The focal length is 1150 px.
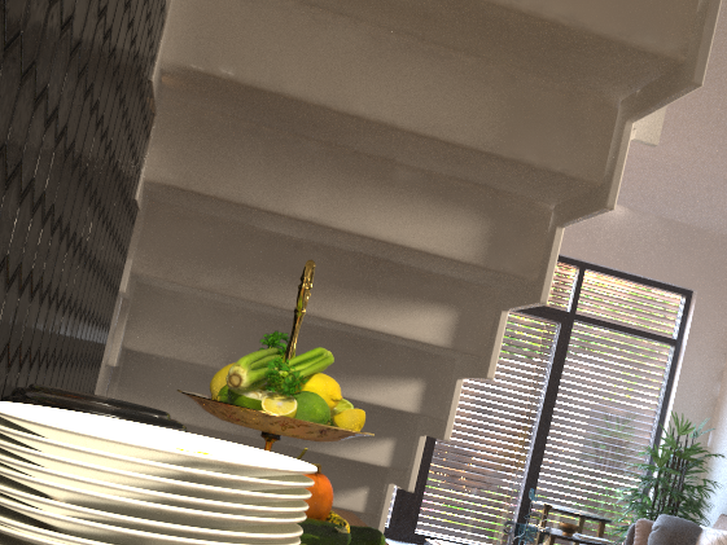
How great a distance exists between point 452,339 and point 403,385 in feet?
1.05

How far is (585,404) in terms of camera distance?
10.7 metres

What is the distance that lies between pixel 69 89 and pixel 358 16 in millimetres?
1068

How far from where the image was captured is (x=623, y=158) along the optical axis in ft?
7.17

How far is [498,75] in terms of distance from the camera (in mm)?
2210

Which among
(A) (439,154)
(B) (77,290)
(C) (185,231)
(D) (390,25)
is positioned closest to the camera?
(B) (77,290)

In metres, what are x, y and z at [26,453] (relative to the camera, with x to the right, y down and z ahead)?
(-0.20, 0.11, 0.67)

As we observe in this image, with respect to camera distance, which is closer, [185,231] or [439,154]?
[439,154]

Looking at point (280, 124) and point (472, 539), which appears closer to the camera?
point (280, 124)

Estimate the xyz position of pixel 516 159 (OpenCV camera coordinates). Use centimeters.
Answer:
(29, -21, 220)

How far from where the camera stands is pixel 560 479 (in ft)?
34.9

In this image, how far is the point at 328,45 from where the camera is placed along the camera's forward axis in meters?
2.16

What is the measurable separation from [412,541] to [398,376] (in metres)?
7.61

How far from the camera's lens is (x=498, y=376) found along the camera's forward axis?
10.6 metres

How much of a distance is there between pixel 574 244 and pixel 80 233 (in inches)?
371

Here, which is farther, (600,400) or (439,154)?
(600,400)

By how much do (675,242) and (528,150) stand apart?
29.6 ft

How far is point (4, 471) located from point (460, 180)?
6.16 ft

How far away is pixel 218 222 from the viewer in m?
2.69

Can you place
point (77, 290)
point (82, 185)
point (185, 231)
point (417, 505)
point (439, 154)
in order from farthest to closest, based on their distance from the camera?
point (417, 505) > point (185, 231) > point (439, 154) > point (77, 290) > point (82, 185)

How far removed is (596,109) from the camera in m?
2.24

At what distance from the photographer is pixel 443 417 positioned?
303cm

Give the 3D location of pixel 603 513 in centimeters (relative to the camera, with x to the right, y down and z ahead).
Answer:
(229, 229, 1068)
